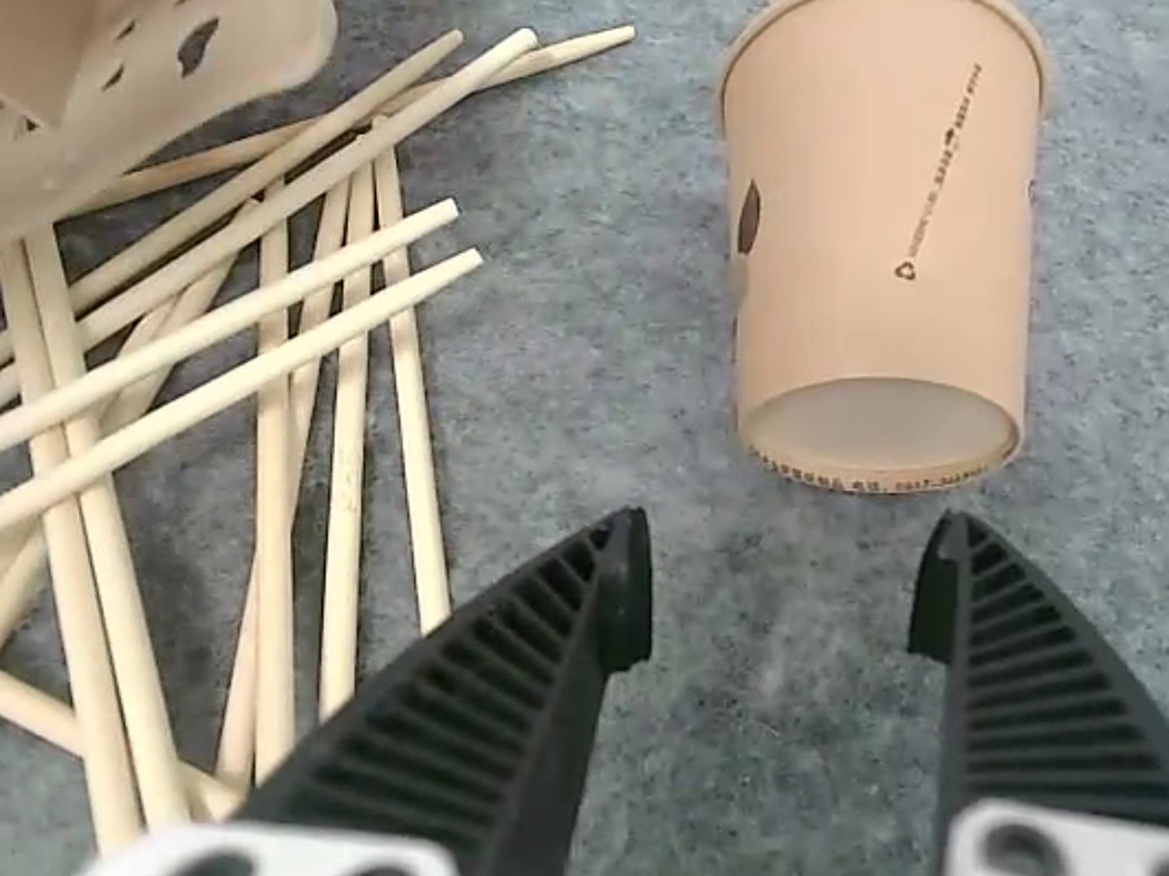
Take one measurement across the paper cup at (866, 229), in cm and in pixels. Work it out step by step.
Physical span: about 5.5 cm
Edge pixels: (732, 221), (1029, 239)
Span in the image = sqrt((1029 - 732)^2 + (239 - 221)^2) = 298 px
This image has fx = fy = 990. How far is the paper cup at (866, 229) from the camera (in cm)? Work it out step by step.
Distance from the camera = focal length * physical span / span in the image = 990 * 5.5 / 298 = 18.3 cm
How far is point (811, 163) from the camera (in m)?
0.18
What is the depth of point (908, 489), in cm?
19.4
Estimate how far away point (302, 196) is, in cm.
22.5
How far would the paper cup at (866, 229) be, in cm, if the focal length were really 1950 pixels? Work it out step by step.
Distance from the camera = focal length * physical span / span in the image = 1950 * 5.5 / 298 = 36.0 cm
